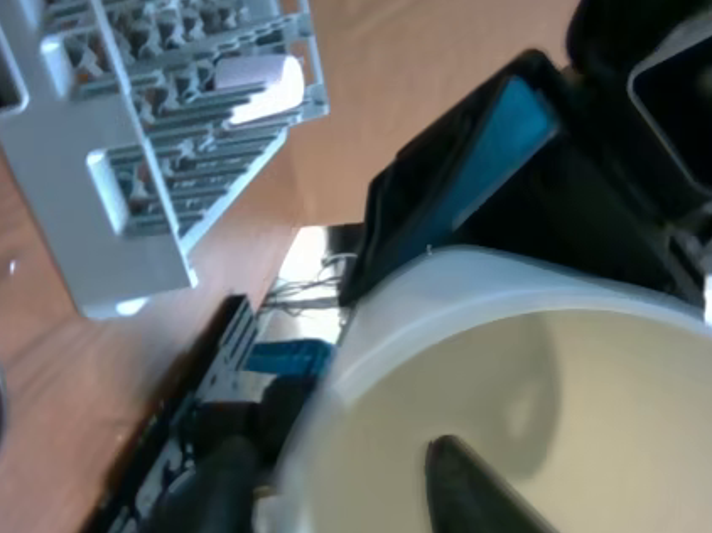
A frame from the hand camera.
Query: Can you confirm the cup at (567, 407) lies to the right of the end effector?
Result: yes
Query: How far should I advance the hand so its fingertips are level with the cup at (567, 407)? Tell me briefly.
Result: The approach-axis offset between the TCP and the cup at (567, 407) is 32 mm.
